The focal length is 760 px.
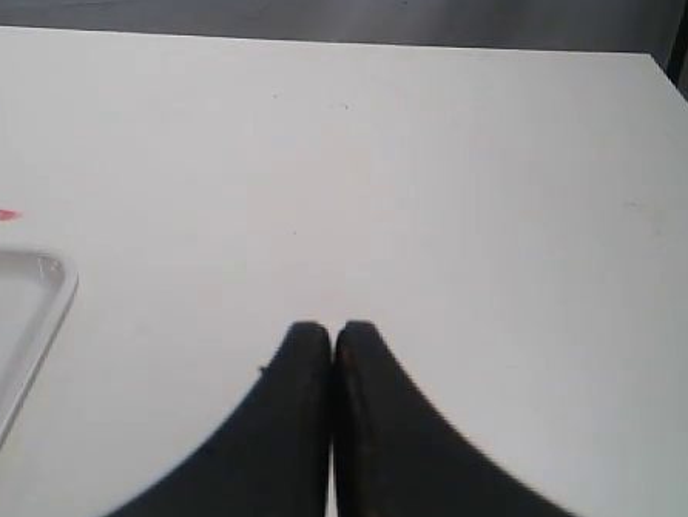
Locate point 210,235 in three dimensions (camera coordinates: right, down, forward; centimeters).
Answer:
(-7.7, -1.3, 43.9)

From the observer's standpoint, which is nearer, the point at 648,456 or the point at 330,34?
the point at 648,456

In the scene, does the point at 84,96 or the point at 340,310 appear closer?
the point at 340,310

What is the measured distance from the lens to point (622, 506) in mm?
315

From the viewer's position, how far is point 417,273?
42.2cm

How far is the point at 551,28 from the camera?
1.192m

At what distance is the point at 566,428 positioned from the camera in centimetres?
34.4

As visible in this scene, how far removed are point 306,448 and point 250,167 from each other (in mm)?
431

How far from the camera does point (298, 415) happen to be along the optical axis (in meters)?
0.088

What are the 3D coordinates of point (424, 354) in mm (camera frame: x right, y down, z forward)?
(39, 46, 373)

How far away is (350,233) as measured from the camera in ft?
1.469

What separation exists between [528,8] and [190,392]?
3.289 feet

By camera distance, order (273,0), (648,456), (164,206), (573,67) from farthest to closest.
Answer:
(273,0)
(573,67)
(164,206)
(648,456)

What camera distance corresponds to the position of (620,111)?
593 mm

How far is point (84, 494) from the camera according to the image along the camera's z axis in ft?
0.996

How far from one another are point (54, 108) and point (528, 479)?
0.418m

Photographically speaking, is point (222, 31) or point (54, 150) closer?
point (54, 150)

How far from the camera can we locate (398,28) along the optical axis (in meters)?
1.173

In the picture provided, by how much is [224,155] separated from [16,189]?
0.435ft

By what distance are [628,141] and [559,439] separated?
292mm

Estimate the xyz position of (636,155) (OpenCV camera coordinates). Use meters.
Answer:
(0.204, -0.073, 0.538)

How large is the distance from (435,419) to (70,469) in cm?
26.1

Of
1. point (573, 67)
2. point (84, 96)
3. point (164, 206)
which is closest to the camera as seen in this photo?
point (164, 206)
